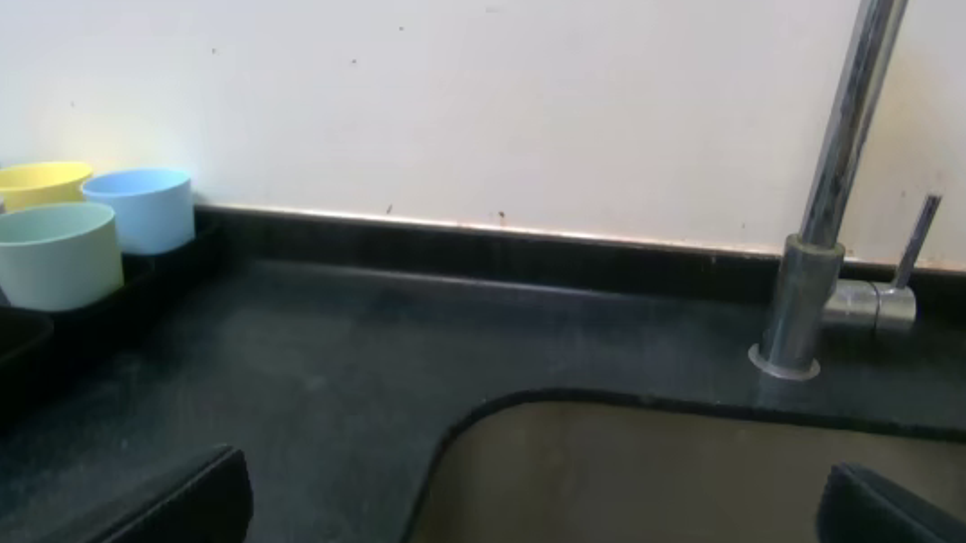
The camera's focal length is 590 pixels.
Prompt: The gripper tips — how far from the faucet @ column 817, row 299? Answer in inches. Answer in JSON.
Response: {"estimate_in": 12.7}

